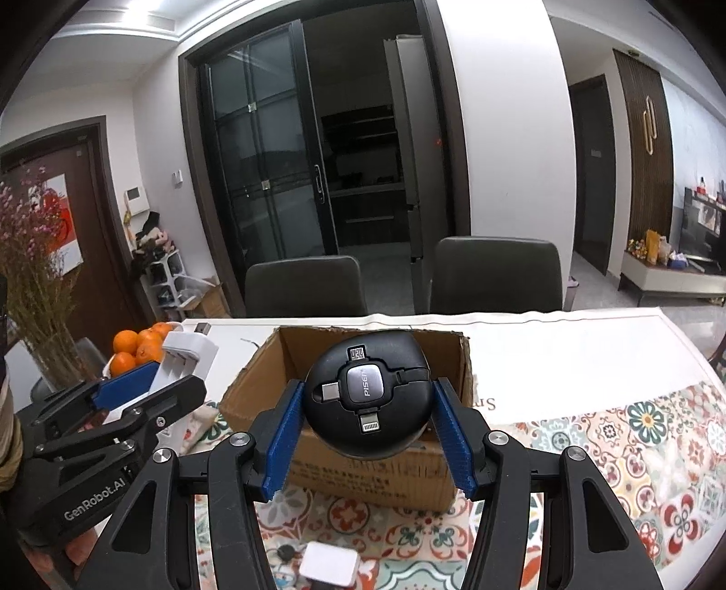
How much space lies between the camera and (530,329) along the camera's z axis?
1.633 ft

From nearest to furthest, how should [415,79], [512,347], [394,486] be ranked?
[394,486] < [512,347] < [415,79]

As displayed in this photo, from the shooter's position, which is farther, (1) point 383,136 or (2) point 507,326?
(1) point 383,136

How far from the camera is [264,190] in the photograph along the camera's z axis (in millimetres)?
1439

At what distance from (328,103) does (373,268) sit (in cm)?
210.4

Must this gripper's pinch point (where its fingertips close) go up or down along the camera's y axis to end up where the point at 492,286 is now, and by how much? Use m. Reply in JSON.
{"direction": "up", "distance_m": 0.107}

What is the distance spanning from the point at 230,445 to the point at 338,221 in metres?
3.464

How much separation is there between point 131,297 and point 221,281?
2.372ft

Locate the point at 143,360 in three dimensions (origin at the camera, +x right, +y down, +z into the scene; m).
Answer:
(-0.440, 0.093, 0.413)

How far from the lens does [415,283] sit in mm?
1772

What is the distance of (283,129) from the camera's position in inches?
48.57

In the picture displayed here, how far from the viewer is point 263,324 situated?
673 mm

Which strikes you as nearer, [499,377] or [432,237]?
[499,377]

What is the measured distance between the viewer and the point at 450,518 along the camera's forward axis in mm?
236

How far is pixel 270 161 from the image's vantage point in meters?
1.340

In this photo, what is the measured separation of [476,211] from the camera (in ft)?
3.924

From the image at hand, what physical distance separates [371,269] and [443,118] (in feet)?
5.906

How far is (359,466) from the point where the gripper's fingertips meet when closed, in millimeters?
117

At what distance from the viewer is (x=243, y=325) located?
2.247 ft

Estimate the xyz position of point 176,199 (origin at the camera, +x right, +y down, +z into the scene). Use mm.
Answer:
(-1263, -746, 1422)

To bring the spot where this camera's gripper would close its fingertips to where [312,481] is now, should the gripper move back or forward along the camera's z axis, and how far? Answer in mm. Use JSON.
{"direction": "forward", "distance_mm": 135}

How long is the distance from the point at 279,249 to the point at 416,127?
1075mm

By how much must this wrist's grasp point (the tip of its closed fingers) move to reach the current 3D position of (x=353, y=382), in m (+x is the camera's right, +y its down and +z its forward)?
(-0.006, -0.011, -0.027)

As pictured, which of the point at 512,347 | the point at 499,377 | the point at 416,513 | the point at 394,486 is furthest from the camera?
the point at 512,347

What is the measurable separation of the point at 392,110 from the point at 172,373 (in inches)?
133.60

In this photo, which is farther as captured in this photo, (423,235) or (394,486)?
(423,235)

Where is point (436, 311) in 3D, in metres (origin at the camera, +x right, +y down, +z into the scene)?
(0.195, -0.003, 0.778)
